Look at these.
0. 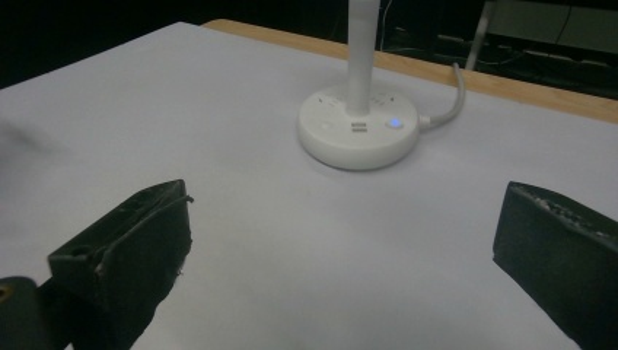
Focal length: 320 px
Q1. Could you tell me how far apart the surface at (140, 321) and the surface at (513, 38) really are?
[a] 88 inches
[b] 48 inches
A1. [a]

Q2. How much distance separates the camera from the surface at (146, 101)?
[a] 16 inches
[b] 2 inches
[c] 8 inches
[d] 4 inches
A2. [a]

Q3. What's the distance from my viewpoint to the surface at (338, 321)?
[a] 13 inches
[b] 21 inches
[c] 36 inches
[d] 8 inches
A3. [d]

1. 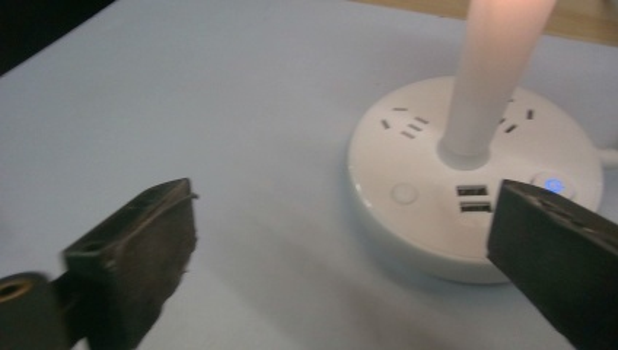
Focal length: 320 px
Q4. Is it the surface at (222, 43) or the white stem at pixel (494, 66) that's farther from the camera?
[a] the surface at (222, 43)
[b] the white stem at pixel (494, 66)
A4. [a]

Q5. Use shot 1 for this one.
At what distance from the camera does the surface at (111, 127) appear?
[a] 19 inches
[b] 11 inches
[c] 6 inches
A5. [b]

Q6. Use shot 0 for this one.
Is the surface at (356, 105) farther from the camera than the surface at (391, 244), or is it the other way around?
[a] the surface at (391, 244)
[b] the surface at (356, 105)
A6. [b]

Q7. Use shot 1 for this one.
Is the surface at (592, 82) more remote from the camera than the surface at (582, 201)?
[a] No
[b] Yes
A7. [b]

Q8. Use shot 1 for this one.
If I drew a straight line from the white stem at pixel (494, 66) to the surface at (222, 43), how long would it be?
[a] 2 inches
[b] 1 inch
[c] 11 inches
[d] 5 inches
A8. [c]

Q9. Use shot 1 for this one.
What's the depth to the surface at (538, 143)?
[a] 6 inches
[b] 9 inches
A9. [a]

